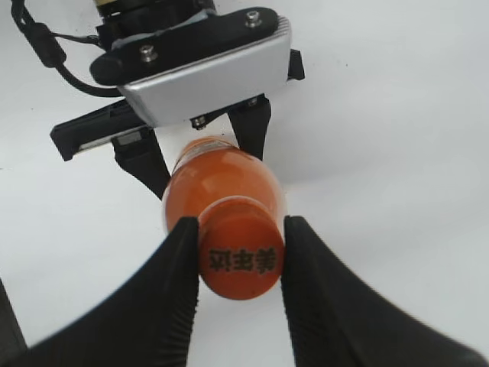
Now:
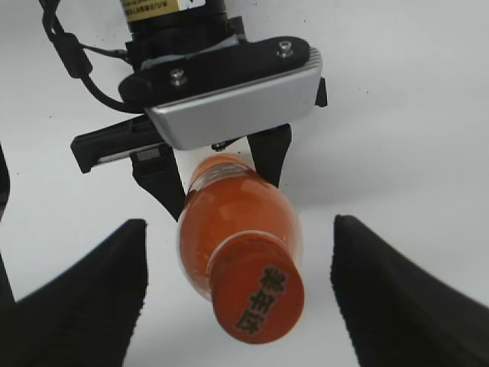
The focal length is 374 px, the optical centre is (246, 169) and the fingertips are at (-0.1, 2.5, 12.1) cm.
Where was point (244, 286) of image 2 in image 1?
[226, 245]
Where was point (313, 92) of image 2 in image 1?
[285, 60]
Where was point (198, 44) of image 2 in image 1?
[167, 22]
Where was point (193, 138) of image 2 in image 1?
[169, 113]
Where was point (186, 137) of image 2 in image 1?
[161, 112]
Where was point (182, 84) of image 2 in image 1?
[152, 60]
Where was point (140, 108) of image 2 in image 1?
[115, 89]
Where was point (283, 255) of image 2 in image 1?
[263, 215]
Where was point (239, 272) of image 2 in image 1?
[220, 232]
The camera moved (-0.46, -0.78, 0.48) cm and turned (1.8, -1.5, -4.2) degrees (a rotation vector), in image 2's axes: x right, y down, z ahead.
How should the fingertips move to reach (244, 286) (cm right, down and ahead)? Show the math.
In image 1: (226, 245)
Lens distortion: small
Without the rotation = (226, 245) rotated by (-1.8, 1.5, 4.2) degrees = (230, 256)
Parallax in y = 256 - 286 = -30 px
Pixels from centre = 256 - 169 = 87 px
Depth = (focal length * move down - pixels from centre * move ahead) / parallax = (374 * (-0.78) - 87 * 0.48) / (-30) = (-291.72 - 41.76) / (-30) = -333.48 / (-30) = 11.1 cm
Right of the camera = (x - centre x) * depth / focal length = (244 - 246) * 11.1 / 374 = -0.1 cm
Down from the camera = (y - centre y) * depth / focal length = (286 - 169) * 11.1 / 374 = 3.5 cm
Offset = (right, down, depth) - fingertips = (-0.1, 3.5, 11.1) - (-0.1, 2.5, 12.1) = (0.0, 1.0, -1.0) cm
Would the fingertips close on that exact spot? yes
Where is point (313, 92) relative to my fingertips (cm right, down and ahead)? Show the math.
In image 1: (285, 60)
Lens distortion: small
Without the rotation = (285, 60) rotated by (-1.8, 1.5, 4.2) degrees = (302, 76)
Parallax in y = 76 - 92 = -16 px
Pixels from centre = 76 - 169 = -93 px
Depth = (focal length * move down - pixels from centre * move ahead) / parallax = (374 * (-0.78) - (-93) * 0.48) / (-16) = (-291.72 - (-44.64)) / (-16) = -247.08 / (-16) = 15.4 cm
Right of the camera = (x - centre x) * depth / focal length = (313 - 246) * 15.4 / 374 = 2.8 cm
Down from the camera = (y - centre y) * depth / focal length = (92 - 169) * 15.4 / 374 = -3.2 cm
Offset = (right, down, depth) - fingertips = (2.8, -3.2, 15.4) - (-0.1, 2.5, 12.1) = (2.9, -5.7, 3.3) cm
Would the fingertips close on that exact spot? no
